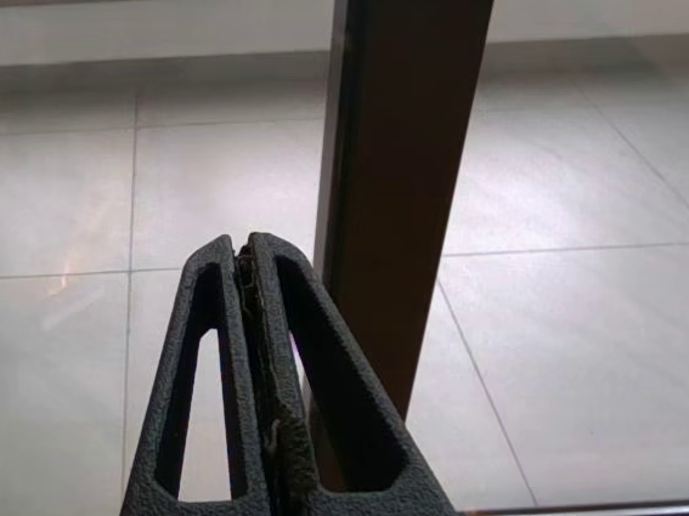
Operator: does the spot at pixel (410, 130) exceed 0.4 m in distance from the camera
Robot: yes
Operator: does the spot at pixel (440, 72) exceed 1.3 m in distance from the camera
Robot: no
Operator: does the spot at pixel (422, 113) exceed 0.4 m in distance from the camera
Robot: yes
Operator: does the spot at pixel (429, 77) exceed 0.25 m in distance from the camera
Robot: yes
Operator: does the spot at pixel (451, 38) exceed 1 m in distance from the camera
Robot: no
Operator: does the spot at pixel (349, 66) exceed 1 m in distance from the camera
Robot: no
